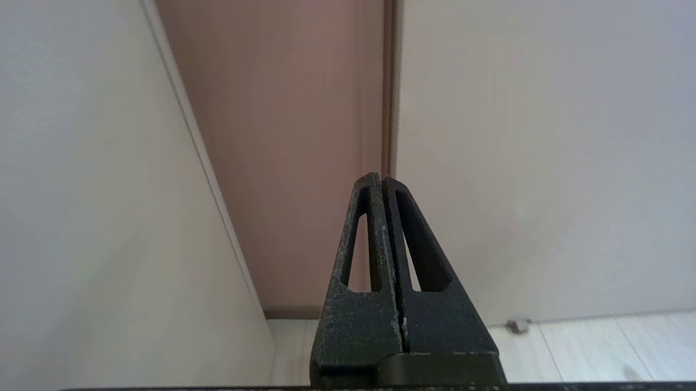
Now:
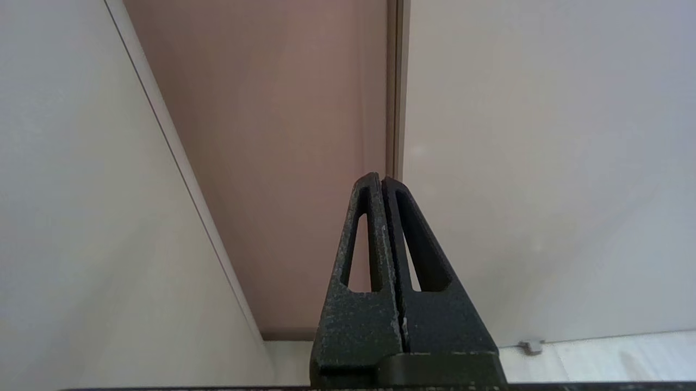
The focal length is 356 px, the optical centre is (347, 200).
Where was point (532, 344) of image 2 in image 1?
[519, 323]
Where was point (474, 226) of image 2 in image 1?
[464, 207]
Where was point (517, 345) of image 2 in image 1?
[505, 324]
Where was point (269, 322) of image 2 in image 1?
[273, 301]
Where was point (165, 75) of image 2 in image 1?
[183, 64]
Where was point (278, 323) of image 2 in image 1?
[280, 304]
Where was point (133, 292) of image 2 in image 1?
[159, 252]
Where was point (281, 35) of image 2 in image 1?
[289, 28]
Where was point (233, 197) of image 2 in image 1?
[242, 180]
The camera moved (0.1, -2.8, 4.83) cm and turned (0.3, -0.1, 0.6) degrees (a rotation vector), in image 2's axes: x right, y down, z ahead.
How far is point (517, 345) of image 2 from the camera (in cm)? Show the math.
Same point in image 1: (505, 324)
Lens distortion: small
With the camera's turn undone = (505, 324) rotated by (-0.3, 0.1, -0.6) degrees = (507, 325)
Shift in y = 325 - 345 = -20 px
Pixels from centre = 325 - 200 = 125 px
Depth = (focal length · move down - pixels from centre · move ahead) / shift = (356 · (-2.8) - 125 · 4.83) / (-20) = (-996.8 - 603.75) / (-20) = -1600.55 / (-20) = 80.0 cm
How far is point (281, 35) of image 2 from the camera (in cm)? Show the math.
Same point in image 1: (289, 28)
Lens distortion: small
With the camera's turn undone = (289, 28) rotated by (-0.3, 0.1, -0.6) degrees = (288, 31)
Shift in x = 288 - 281 = 7 px, too small to triangulate
Estimated depth ≈ 45.1 cm
